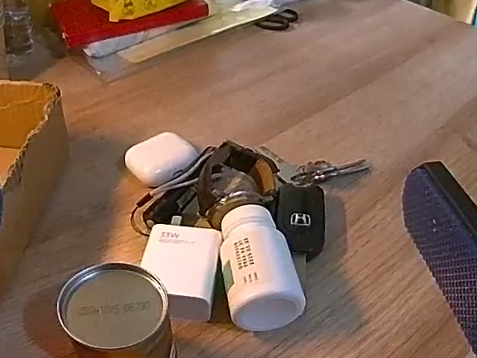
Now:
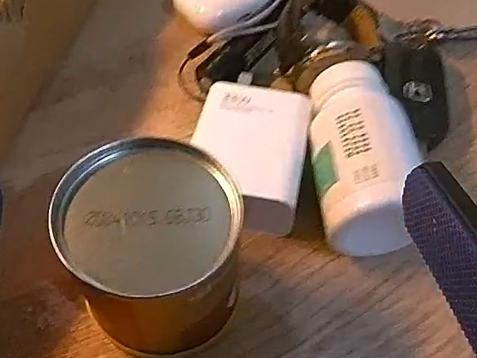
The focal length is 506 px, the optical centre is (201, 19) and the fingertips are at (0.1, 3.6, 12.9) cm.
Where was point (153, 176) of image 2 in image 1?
[116, 285]
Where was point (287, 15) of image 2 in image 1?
[204, 173]
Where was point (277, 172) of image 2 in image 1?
[198, 280]
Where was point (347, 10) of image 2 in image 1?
[252, 163]
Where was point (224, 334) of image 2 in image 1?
out of view
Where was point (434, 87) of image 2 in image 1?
[314, 215]
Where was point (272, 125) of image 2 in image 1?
[194, 251]
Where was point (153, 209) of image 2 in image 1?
[117, 304]
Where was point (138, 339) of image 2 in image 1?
out of view
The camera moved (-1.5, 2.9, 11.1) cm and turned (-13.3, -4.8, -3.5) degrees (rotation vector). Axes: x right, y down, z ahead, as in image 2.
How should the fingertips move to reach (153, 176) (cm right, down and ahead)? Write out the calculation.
In image 1: (116, 285)
Lens distortion: too large to triangulate
Depth by eye: about 14.5 cm
Right of the camera: about -1.4 cm
Down from the camera: about 4.7 cm
Offset = (right, down, depth) - fingertips = (-1.4, 4.7, 14.5) - (0.1, 3.6, 12.9) = (-1.5, 1.1, 1.6) cm
If I closed now, would that point be between the fingertips? maybe
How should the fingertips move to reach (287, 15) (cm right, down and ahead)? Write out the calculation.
In image 1: (204, 173)
Lens distortion: small
Corrected for the turn = (204, 173) rotated by (13.3, 4.8, 3.5) degrees = (240, 53)
Disparity in x = 240 - 287 = -47 px
Pixels from centre = 240 - 201 = 39 px
Depth = (focal length * move right - pixels from centre * move ahead) / disparity = (506 * (-1.5) - 39 * 11.1) / (-47) = (-759 - 432.9) / (-47) = -1191.9 / (-47) = 25.4 cm
Right of the camera = (x - centre x) * depth / focal length = (287 - 201) * 25.4 / 506 = 4.3 cm
Down from the camera = (y - centre y) * depth / focal length = (15 - 19) * 25.4 / 506 = -0.2 cm
Offset = (right, down, depth) - fingertips = (4.3, -0.2, 25.4) - (0.1, 3.6, 12.9) = (4.2, -3.8, 12.5) cm
If I closed now, would that point be between the fingertips? no
